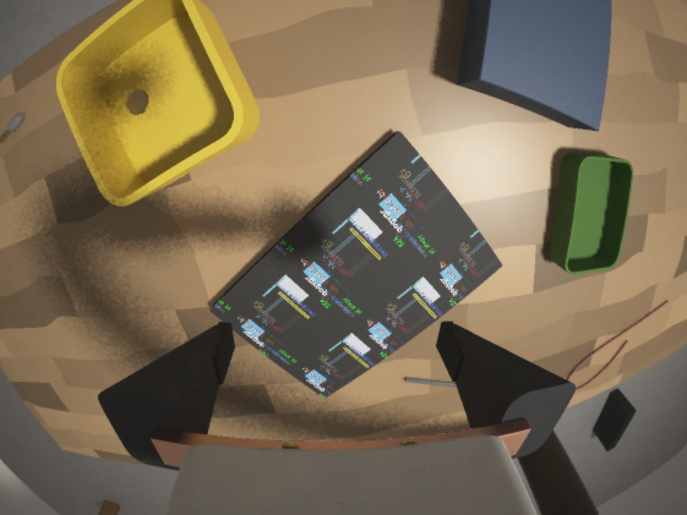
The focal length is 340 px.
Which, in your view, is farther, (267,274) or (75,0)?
(75,0)

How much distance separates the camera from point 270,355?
29.3 cm

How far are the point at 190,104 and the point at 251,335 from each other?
0.199 meters

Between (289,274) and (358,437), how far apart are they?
0.767ft

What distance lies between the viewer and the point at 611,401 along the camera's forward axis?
4.859 feet

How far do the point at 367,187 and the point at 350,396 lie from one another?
219 mm

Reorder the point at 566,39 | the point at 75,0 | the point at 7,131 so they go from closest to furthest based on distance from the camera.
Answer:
the point at 566,39, the point at 7,131, the point at 75,0

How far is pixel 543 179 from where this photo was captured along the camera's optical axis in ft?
0.820

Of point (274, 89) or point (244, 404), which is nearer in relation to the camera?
point (274, 89)

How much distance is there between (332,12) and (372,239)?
6.82 inches

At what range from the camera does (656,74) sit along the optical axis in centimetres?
20.6

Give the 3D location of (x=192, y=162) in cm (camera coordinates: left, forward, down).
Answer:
(9.2, 18.5, -5.8)

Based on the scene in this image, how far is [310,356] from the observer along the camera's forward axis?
29.5 centimetres

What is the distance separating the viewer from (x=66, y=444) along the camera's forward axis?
1.286 feet

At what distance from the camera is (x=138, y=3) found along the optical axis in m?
0.139

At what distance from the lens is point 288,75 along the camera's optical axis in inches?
8.34

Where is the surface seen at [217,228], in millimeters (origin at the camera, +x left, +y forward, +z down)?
(101, 254, -23)

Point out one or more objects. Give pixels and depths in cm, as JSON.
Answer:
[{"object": "coin", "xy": [137, 102], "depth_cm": 20.4}, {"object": "book", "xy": [360, 272], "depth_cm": 26.4}, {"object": "plug", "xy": [11, 126], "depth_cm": 18.8}, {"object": "tray", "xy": [593, 212], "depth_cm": 26.1}, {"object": "box", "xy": [538, 38], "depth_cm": 16.8}, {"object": "bin", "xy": [173, 88], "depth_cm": 20.5}]
